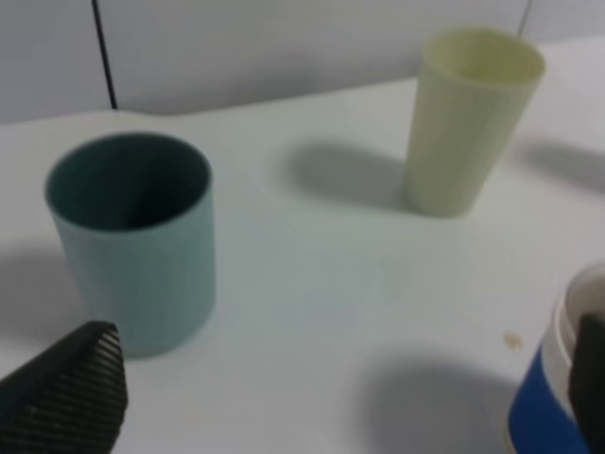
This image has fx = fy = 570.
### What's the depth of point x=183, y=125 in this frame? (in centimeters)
48.7 centimeters or so.

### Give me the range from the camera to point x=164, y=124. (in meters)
Roughly 0.488 meters.

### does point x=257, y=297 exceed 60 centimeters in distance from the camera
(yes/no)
No

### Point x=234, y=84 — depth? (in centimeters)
It's 53.7 centimeters away.

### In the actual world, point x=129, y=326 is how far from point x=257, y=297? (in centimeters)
They're about 7.6 centimeters apart.

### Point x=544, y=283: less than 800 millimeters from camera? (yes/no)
Yes

